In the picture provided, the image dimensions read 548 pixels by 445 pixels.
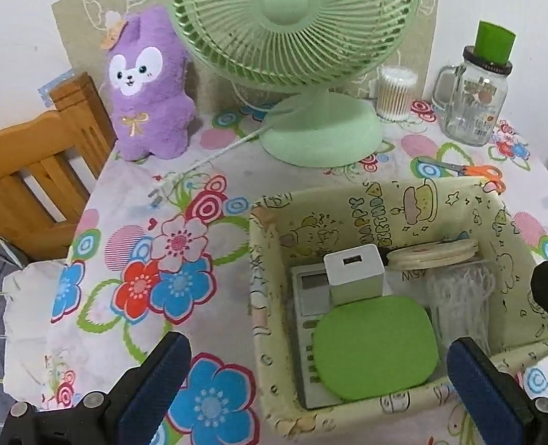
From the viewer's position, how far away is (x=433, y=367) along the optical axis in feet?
0.60

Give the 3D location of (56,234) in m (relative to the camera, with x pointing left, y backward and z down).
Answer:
(0.570, -0.658, 0.016)

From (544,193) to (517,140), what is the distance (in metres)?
0.13

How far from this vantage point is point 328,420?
0.12 m

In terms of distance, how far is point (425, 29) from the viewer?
38.3 centimetres

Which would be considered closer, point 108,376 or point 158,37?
point 108,376

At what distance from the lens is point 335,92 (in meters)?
0.46

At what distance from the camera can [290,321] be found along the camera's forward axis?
0.24 metres

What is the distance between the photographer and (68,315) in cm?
29.2

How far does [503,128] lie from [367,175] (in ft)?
1.01

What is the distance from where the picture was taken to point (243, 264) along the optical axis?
307 mm

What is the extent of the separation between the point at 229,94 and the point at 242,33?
0.27 metres

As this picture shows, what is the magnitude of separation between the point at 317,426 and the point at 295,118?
0.37 meters

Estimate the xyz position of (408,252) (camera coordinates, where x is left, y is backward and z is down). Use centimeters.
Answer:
(-10.7, -22.8, 2.3)

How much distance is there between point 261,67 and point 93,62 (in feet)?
1.15

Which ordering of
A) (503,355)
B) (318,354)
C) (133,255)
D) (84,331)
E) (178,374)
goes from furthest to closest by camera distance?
(133,255), (84,331), (318,354), (503,355), (178,374)

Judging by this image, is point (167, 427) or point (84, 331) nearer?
point (167, 427)

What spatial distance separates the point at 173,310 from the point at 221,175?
18.6cm

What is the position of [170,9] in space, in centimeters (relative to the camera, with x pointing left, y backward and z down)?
(10.2, -22.3, -19.5)

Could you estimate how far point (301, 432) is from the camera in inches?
4.82

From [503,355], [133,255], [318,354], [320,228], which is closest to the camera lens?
[503,355]

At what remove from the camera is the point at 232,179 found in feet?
1.27
